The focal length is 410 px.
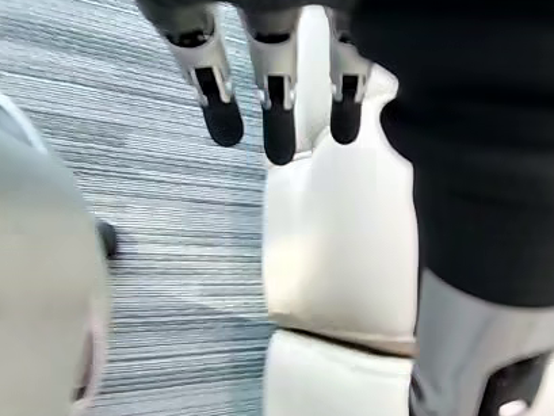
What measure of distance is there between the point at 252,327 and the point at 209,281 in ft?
0.33

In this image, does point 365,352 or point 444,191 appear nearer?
point 444,191

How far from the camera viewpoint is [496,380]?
0.07m

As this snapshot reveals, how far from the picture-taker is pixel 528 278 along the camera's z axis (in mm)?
61

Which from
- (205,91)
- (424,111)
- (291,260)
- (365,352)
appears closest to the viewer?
(424,111)

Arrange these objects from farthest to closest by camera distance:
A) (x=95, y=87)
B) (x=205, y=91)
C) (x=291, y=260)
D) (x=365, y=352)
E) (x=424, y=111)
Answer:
(x=95, y=87) > (x=291, y=260) > (x=365, y=352) > (x=205, y=91) > (x=424, y=111)

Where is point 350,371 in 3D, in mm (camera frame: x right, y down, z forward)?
(63, 139, 339)

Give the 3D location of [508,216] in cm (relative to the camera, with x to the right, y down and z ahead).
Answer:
(3.4, 0.1, 5.7)

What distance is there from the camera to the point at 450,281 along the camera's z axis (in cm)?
6.9

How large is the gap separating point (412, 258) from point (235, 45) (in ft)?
1.75

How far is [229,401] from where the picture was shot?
2.017 feet

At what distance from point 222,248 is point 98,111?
25.9 cm

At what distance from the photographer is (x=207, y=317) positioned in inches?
24.57

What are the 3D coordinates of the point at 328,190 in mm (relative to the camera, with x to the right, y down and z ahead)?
(50, -17, 388)

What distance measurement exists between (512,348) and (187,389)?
0.60m

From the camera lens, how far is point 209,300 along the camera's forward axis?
2.065 feet

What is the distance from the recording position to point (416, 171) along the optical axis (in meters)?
0.07

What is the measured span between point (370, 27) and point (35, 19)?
685mm

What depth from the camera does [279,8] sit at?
2.91 inches

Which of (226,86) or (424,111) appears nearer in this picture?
(424,111)

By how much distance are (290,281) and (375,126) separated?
0.709ft

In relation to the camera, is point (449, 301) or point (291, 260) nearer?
point (449, 301)

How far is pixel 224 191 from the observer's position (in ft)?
2.17
